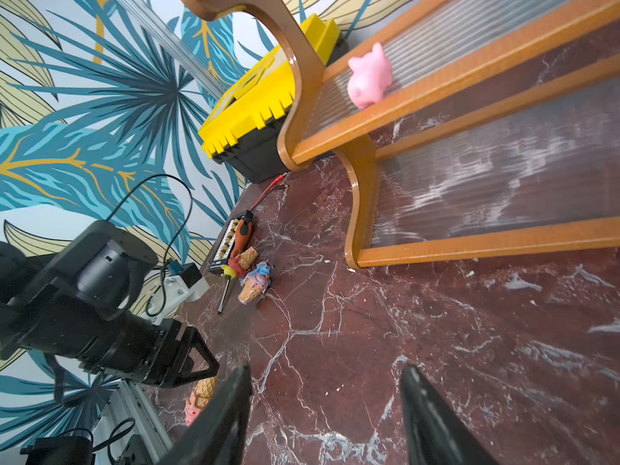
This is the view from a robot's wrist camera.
<question>Shift needed to aim at the piglet, excluding any forward motion?
A) 0.036 metres to the left / 0.095 metres up
B) 0.036 metres to the right / 0.095 metres down
C) 0.036 metres to the right / 0.095 metres up
D) 0.036 metres to the left / 0.095 metres down</question>
<answer>C) 0.036 metres to the right / 0.095 metres up</answer>
<question>After going 0.075 metres forward, am I still short of the piglet?
A) No
B) Yes</question>
<answer>B) Yes</answer>
